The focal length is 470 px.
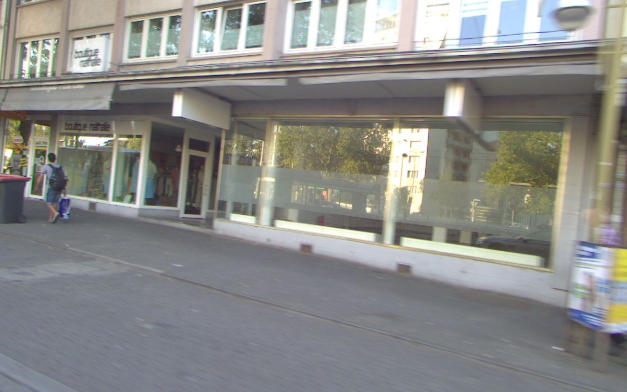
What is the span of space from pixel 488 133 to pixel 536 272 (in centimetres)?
348

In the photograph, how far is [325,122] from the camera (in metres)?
11.3

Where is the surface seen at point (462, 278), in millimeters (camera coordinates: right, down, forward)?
(2859, 1538, 9183)

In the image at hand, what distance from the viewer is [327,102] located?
1080 cm

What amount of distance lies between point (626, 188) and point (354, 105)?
528 cm

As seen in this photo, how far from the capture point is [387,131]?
12028 mm

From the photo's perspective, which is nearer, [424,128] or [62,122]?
[424,128]

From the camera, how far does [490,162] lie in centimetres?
1551

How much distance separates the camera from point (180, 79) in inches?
399

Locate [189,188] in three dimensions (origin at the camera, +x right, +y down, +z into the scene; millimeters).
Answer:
(-4811, -293, 18181)

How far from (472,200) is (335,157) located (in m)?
9.27

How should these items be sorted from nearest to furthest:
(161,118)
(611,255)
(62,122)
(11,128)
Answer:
(611,255) → (161,118) → (62,122) → (11,128)

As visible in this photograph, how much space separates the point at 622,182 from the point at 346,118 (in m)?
5.36

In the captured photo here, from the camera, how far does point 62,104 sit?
12024 millimetres

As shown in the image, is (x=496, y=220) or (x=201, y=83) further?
(x=201, y=83)

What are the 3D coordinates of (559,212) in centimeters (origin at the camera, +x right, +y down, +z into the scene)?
(419, 27, 823)

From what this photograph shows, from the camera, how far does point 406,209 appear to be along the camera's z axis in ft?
32.2

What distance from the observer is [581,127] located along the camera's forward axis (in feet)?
27.4

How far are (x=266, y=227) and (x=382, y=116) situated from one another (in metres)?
3.78

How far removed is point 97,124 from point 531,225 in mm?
12696

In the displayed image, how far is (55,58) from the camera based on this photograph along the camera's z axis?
1708cm

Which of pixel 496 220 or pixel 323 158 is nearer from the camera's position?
pixel 496 220

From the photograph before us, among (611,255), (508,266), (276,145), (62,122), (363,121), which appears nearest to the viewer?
(611,255)
